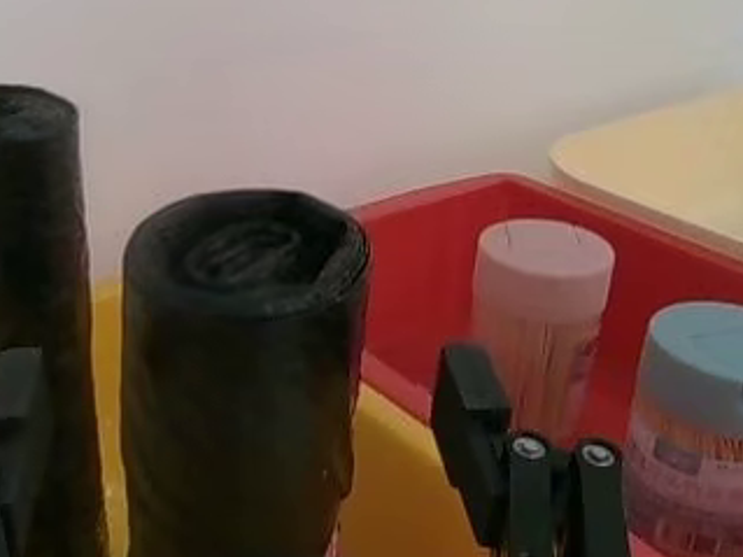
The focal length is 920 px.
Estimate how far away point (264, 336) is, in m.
0.154
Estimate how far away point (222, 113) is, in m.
0.409
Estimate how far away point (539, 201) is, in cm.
43.6
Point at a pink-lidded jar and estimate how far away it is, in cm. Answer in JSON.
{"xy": [543, 273], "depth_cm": 32.9}
